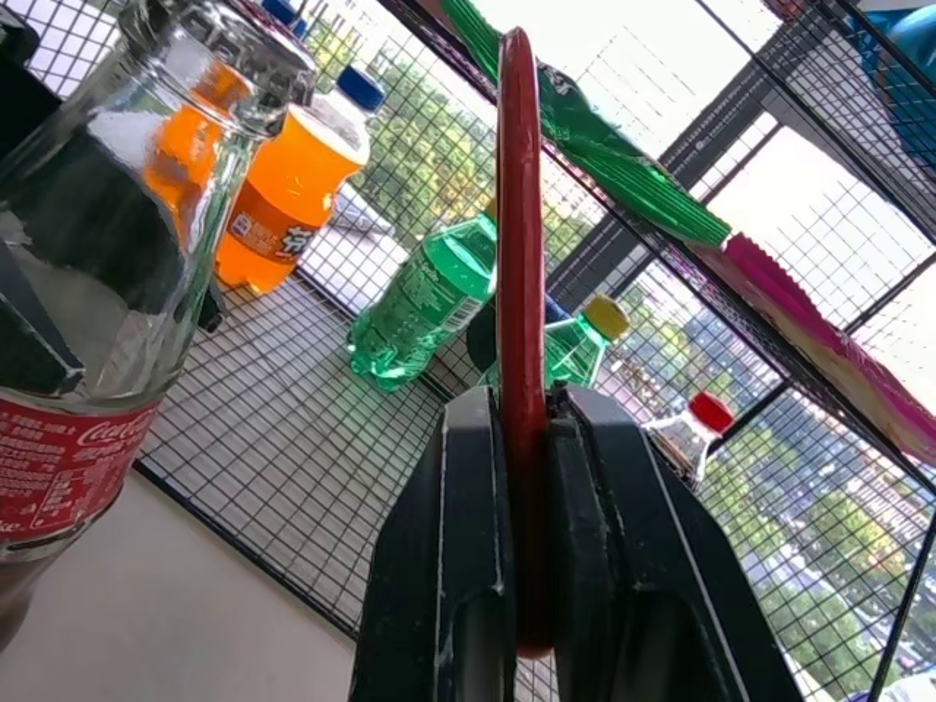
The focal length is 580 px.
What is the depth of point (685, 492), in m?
0.067
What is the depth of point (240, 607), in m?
0.214
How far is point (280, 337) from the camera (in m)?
0.374
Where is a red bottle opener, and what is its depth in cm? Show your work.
Pixel: (516, 291)
Edges: (512, 30), (531, 655)
Apparent size = √((531 − 512)² + (655 − 30)²) = 625 px
Physical size ≈ 9.2 cm
Distance from the camera = focal length × physical size / apparent size = 580 × 9.2 / 625 = 8.5 cm
